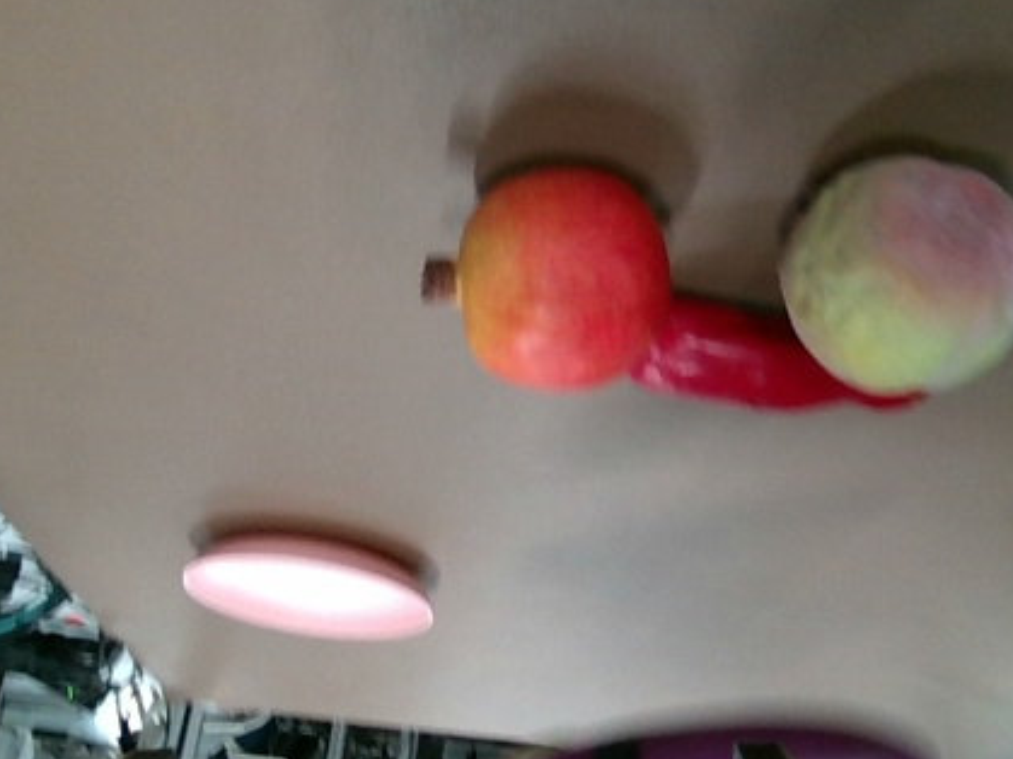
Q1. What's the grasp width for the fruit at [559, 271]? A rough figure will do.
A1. A grasp on the fruit at [559, 271] requires a jaw opening of about 8 centimetres.

